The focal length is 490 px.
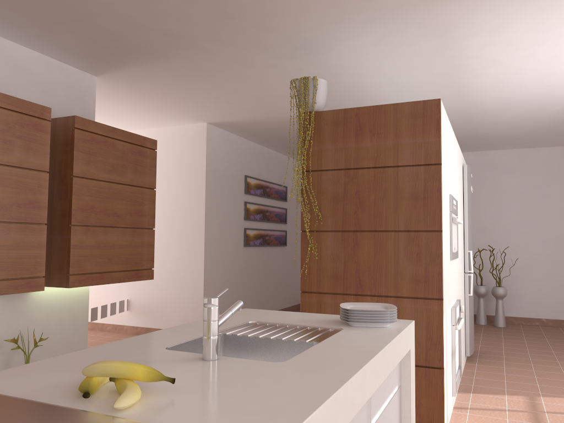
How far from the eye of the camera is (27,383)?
112 centimetres

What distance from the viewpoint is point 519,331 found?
20.6 ft

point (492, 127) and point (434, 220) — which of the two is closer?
point (434, 220)

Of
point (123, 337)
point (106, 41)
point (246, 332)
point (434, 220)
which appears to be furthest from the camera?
point (123, 337)

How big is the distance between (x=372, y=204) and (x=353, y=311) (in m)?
1.26

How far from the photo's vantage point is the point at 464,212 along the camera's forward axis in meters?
4.73

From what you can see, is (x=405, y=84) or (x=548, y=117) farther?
(x=548, y=117)

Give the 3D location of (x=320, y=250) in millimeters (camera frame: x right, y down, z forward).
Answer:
(250, 254, 3189)

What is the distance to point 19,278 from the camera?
9.89 ft

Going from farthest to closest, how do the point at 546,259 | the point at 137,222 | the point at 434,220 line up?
1. the point at 546,259
2. the point at 137,222
3. the point at 434,220

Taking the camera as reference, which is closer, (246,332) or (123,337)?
(246,332)

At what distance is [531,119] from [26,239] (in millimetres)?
5051

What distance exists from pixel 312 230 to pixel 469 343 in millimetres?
2414

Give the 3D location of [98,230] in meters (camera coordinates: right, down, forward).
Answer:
(-1.35, 0.14, 3.59)

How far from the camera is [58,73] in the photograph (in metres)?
3.74

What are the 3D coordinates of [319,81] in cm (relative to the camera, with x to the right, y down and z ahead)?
(25, -86, 324)

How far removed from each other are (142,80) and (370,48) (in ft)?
6.42

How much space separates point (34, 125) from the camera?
10.2 feet

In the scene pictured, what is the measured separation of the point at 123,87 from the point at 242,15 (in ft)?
6.06

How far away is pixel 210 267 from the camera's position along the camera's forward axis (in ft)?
18.6

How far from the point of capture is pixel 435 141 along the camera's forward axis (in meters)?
2.93

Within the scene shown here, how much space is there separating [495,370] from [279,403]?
157 inches

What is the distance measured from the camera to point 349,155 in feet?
10.3
